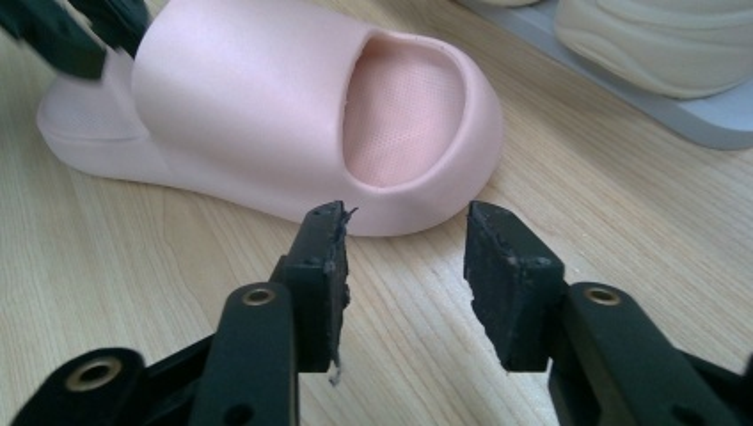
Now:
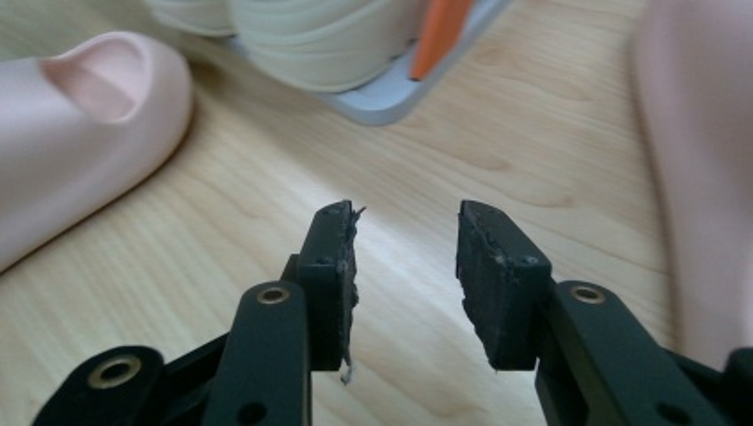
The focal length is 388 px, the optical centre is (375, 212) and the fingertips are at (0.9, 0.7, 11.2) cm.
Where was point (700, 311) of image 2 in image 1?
out of view
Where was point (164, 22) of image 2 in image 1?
out of view
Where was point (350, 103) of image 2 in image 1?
[697, 115]
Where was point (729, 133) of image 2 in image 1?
out of view
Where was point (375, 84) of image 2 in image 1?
[731, 96]
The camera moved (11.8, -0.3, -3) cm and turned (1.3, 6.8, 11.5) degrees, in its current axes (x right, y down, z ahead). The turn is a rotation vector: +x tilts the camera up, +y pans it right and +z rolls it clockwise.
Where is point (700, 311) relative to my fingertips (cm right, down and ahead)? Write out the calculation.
Match in image 1: out of view, so can't triangulate
Estimated depth ≈ 13.7 cm
Right of the camera = (x - centre x) * depth / focal length = (700 - 375) * 13.7 / 388 = 11.5 cm
Down from the camera = (y - centre y) * depth / focal length = (311 - 212) * 13.7 / 388 = 3.5 cm
Offset = (right, down, depth) - fingertips = (11.5, 3.5, 13.7) - (0.9, 0.7, 11.2) = (10.6, 2.8, 2.5) cm
Between the fingers? no
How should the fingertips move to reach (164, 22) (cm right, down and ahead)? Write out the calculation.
Match in image 1: out of view, so can't triangulate
Estimated depth ≈ 23.8 cm
Right of the camera ≈ -13.1 cm
Down from the camera ≈ -11.8 cm
Offset = (right, down, depth) - fingertips = (-13.1, -11.8, 23.8) - (0.9, 0.7, 11.2) = (-14.0, -12.5, 12.6) cm
Between the fingers? no
